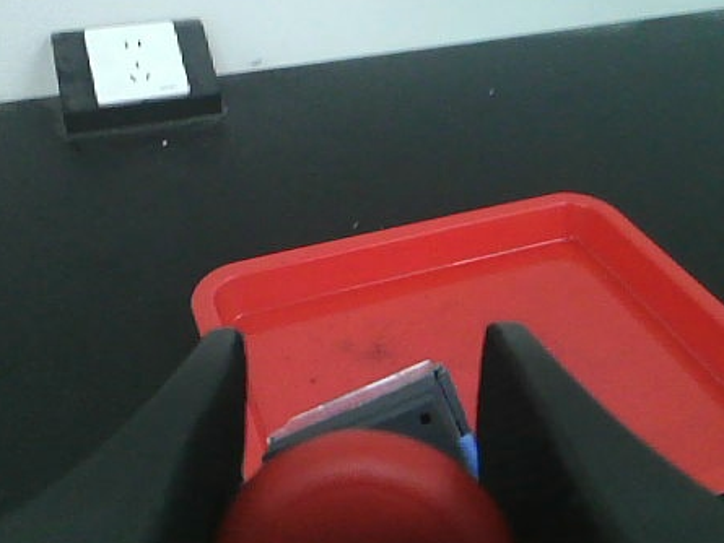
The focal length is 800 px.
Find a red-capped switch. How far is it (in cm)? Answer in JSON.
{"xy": [366, 527], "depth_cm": 7.9}
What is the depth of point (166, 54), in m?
0.796
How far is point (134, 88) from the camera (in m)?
0.769
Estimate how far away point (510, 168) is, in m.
0.737
